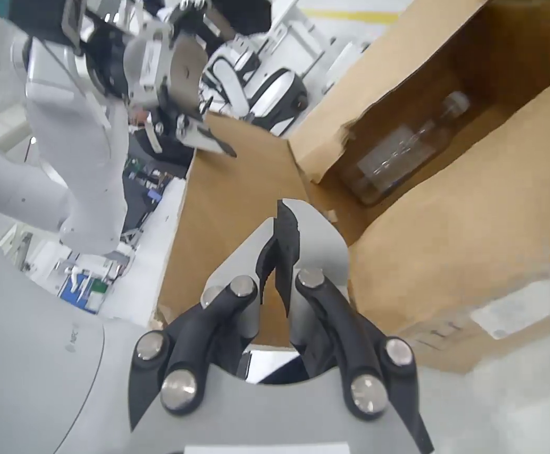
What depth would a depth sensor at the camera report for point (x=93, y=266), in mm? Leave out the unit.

4809

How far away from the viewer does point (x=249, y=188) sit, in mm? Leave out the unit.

229

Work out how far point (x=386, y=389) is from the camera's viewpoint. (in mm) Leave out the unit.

64

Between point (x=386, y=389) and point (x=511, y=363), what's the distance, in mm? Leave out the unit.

236

